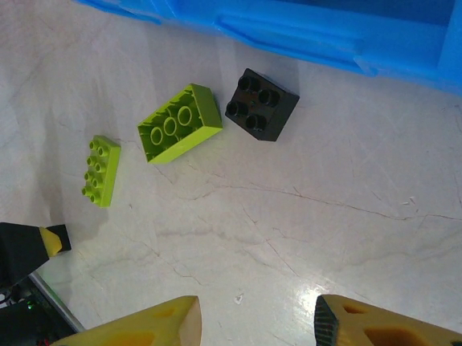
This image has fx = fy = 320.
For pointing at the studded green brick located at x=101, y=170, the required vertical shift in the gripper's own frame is down.
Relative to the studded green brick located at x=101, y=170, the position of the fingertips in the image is lower.
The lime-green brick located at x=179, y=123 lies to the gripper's left.
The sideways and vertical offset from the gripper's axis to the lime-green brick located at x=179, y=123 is 5.3 centimeters left and 2.0 centimeters up.
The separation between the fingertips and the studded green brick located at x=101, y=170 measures 25.0 centimeters.
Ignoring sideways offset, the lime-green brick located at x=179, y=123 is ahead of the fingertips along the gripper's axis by 14.8 centimeters.
